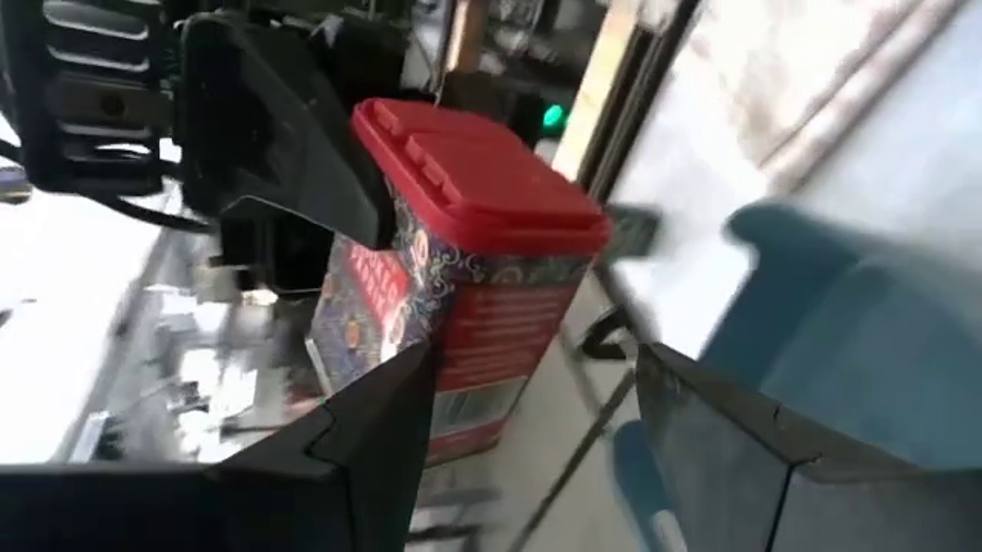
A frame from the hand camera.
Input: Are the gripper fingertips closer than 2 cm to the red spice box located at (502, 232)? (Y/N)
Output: N
